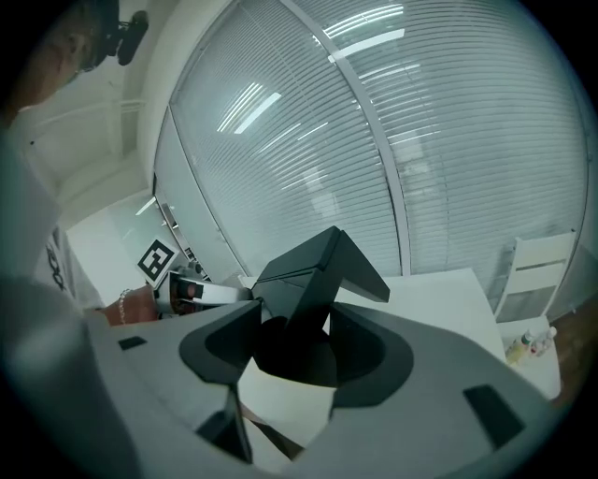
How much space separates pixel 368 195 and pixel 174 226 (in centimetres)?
294.2

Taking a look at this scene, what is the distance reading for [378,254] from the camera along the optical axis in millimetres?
538

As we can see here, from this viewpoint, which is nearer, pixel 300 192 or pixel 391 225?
pixel 391 225

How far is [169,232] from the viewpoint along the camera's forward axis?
212.6 centimetres

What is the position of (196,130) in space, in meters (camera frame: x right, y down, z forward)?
(-0.670, -0.694, 0.666)

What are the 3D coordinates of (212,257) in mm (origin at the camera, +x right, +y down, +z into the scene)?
(-928, 220, 1361)

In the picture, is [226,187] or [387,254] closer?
[387,254]

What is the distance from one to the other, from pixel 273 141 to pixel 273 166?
0.10m

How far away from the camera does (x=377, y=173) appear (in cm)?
41.0

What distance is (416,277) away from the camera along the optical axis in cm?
44.0

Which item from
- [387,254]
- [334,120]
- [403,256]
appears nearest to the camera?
[334,120]

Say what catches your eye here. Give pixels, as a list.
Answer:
- angular housing (308, 285)

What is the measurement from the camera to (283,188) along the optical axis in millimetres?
606

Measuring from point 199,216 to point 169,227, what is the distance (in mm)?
1853

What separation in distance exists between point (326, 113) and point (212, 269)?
5.983 feet

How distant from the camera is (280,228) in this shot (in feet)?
2.36

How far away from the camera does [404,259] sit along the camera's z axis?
1.478 feet

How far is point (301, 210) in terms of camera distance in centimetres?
61.7
